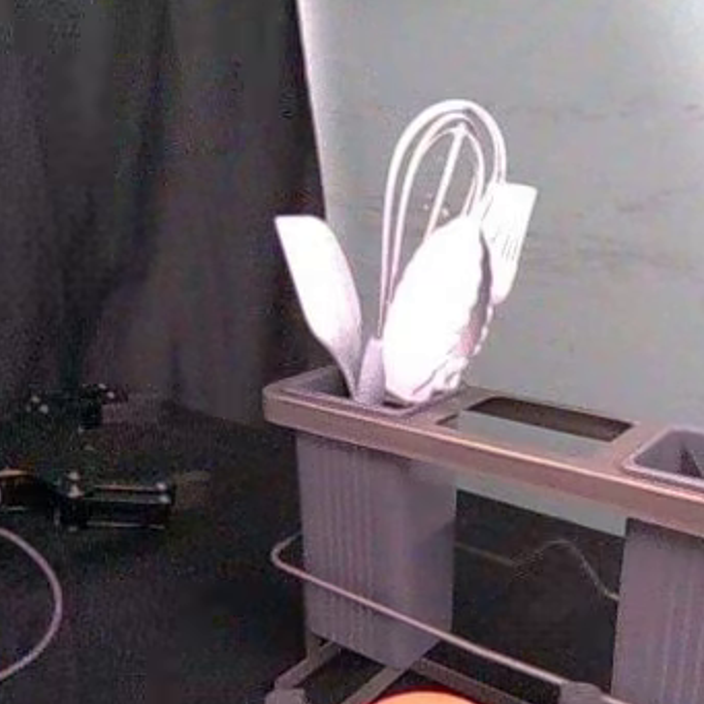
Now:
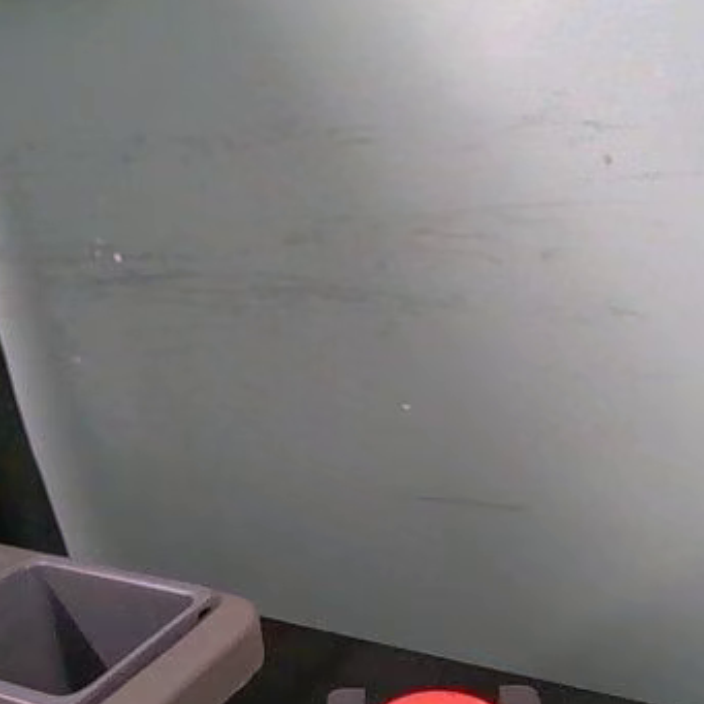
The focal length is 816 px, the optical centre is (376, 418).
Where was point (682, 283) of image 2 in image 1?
out of view
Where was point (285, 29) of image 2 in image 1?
[658, 8]
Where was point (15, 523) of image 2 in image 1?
hidden
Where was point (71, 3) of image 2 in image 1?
out of view
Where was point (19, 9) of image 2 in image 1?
out of view
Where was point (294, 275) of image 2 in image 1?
[623, 241]
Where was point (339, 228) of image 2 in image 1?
[679, 199]
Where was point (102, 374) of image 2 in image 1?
hidden
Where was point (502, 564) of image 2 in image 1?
out of view
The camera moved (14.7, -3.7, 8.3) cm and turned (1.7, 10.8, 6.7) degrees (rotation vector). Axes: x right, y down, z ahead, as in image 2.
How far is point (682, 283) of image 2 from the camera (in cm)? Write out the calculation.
In image 1: out of view, so can't triangulate
Estimated depth ~ 62.0 cm
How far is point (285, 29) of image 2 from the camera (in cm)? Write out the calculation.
In image 1: (658, 8)
Lens distortion: small
Without the rotation = (658, 8) rotated by (-1.7, -10.8, -6.7) degrees = (447, 34)
Parallax in x = 447 - 285 = 162 px
Pixels from centre = 447 - 376 = 71 px
Depth = (focal length * move right - pixels from centre * move ahead) / parallax = (816 * 14.7 - 71 * 8.3) / 162 = (11995.2 - 589.3) / 162 = 11405.9 / 162 = 70.4 cm
